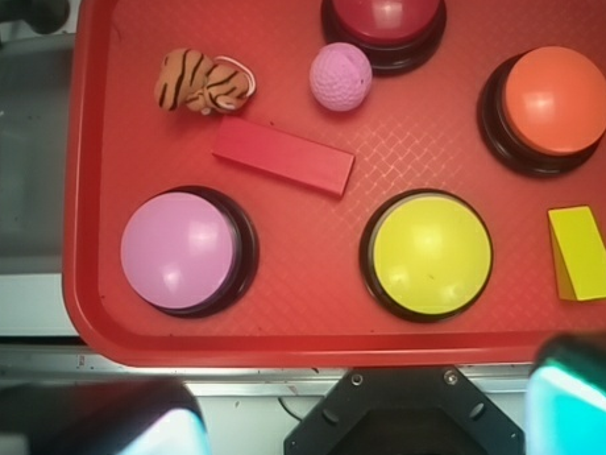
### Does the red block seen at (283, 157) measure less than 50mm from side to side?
yes

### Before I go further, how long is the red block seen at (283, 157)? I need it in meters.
0.093

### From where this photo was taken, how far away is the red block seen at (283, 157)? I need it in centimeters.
28.9

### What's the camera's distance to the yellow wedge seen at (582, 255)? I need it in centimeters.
28.9

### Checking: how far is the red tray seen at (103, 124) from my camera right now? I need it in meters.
0.300

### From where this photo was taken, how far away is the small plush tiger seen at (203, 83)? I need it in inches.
10.9

